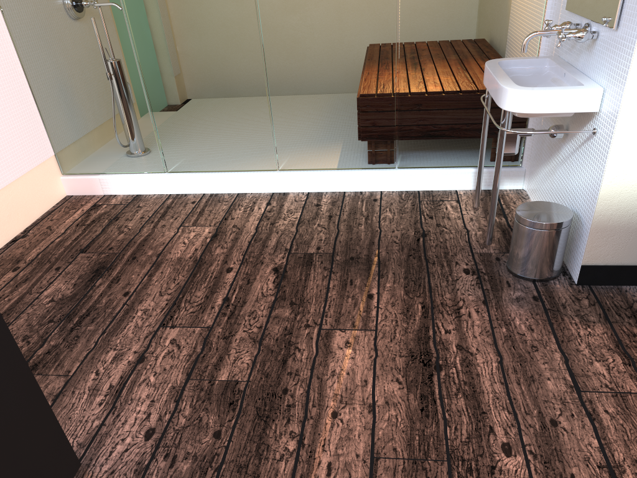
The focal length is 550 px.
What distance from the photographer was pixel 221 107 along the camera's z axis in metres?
3.06

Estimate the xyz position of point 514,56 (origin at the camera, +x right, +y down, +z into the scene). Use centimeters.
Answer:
(98, -102, 275)

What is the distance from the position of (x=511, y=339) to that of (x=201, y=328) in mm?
1162

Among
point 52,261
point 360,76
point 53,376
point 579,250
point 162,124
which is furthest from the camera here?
point 162,124

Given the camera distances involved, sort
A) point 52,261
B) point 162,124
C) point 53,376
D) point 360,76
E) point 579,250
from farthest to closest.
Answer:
point 162,124 → point 360,76 → point 52,261 → point 579,250 → point 53,376

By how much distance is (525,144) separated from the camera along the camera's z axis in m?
2.99

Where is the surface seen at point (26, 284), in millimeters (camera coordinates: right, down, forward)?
(-1338, 108, 2524)

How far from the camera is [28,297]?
242 centimetres

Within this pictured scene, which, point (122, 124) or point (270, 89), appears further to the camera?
point (122, 124)

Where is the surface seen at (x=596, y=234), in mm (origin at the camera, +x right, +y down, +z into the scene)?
(1064, -100, 2112)

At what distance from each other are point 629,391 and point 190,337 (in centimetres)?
152

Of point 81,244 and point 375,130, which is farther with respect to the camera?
point 375,130

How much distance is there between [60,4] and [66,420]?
7.19 ft

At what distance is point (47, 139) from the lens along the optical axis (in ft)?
10.7

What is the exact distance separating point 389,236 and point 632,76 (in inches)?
48.8

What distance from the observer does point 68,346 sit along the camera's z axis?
2104 mm

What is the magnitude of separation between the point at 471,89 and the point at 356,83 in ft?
1.96

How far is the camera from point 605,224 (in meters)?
2.08

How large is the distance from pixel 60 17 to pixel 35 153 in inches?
29.9

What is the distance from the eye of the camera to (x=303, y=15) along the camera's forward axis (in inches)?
109

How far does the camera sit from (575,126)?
89.5 inches

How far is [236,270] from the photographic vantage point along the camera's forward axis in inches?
99.2

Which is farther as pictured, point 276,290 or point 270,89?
point 270,89
